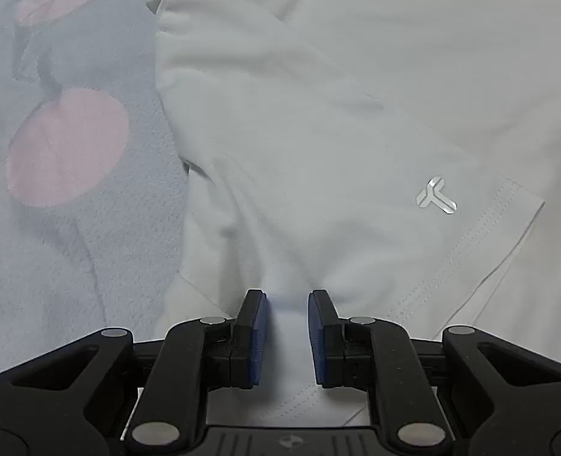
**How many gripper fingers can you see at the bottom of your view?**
Two

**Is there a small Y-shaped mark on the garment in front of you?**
Yes

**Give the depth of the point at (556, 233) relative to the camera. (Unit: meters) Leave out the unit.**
0.179

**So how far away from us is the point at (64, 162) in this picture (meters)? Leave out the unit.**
0.206

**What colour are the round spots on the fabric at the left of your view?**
Pink

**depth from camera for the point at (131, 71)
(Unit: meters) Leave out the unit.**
0.231

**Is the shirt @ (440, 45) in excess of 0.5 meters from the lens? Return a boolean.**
false

